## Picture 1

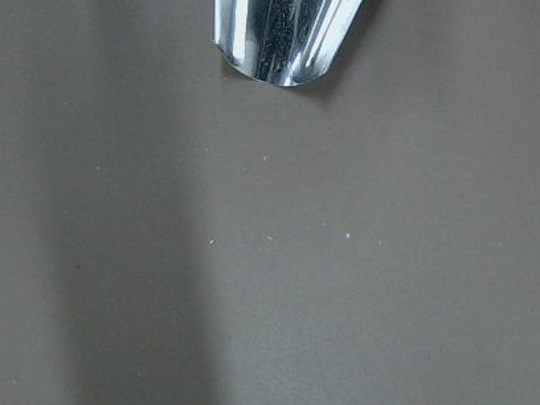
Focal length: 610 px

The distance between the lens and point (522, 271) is 37.2 cm.
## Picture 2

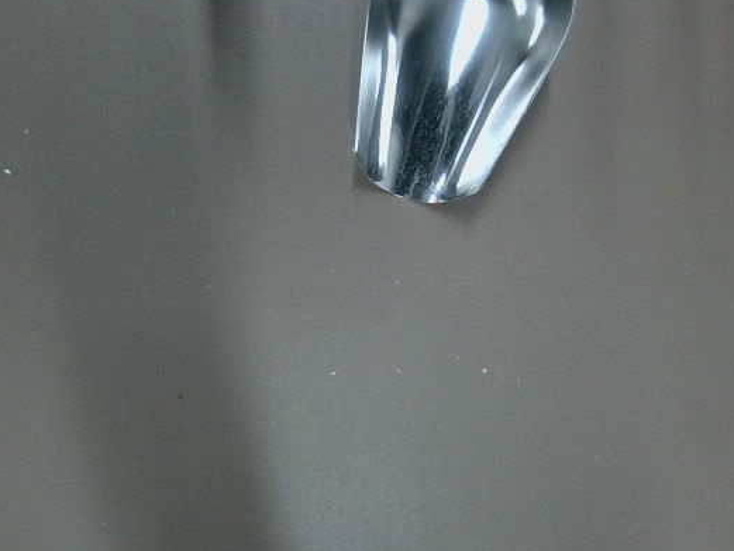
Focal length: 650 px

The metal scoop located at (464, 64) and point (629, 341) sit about 17.7 cm from each other.
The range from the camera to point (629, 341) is 36.5 cm.
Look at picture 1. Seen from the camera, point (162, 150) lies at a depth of 37.2 cm.
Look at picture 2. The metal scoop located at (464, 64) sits 32.6 cm from the camera.
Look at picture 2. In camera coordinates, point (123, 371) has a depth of 34.8 cm.
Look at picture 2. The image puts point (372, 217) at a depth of 35.1 cm.
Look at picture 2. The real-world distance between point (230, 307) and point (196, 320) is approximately 1.9 cm.
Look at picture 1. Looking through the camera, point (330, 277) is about 37.6 cm away.
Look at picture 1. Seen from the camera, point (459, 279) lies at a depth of 37.4 cm.
